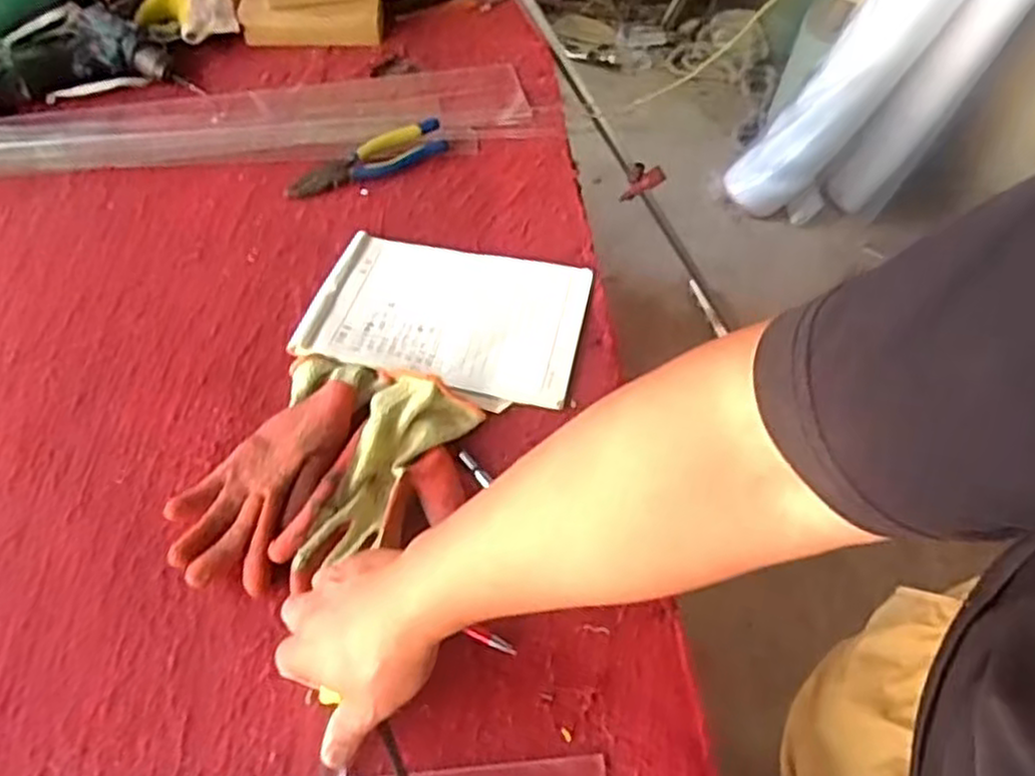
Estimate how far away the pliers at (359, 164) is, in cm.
88.7
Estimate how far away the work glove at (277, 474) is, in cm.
64.5
